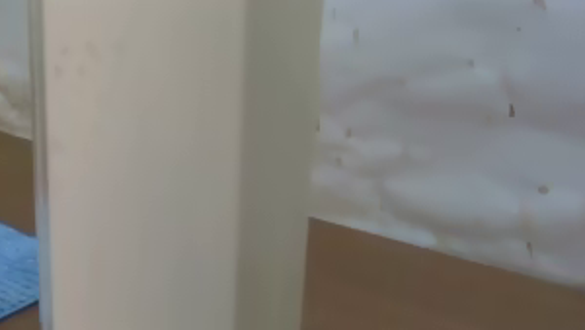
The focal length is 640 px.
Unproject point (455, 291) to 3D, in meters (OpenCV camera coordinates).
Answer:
(0.109, 0.088, 0.462)

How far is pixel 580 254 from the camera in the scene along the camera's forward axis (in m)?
0.469

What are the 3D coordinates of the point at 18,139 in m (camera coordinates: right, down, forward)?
(-0.354, -0.036, 0.790)

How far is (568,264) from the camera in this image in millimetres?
475

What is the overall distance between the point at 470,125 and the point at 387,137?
0.063 m

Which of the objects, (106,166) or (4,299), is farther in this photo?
(4,299)

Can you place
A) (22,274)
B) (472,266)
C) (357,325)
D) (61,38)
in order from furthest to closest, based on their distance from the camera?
1. (472,266)
2. (22,274)
3. (357,325)
4. (61,38)

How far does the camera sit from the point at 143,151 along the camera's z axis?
54mm

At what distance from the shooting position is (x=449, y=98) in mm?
496

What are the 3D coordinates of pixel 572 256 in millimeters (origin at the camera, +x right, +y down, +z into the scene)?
(184, 64, 472)

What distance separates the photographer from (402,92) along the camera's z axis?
20.20 inches

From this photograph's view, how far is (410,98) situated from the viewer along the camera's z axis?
512mm

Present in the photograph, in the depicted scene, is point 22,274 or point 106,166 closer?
point 106,166

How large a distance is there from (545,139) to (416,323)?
0.150 meters

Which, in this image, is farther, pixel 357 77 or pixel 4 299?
pixel 357 77

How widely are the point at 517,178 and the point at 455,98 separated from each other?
0.070 metres

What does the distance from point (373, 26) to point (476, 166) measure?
0.422ft

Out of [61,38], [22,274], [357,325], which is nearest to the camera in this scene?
[61,38]

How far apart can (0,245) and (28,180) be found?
0.546 ft

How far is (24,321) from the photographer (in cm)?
39.7

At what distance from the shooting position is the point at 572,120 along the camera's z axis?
45.7 centimetres

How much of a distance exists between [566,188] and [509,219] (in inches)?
1.66

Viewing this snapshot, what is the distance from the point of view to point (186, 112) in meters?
0.054
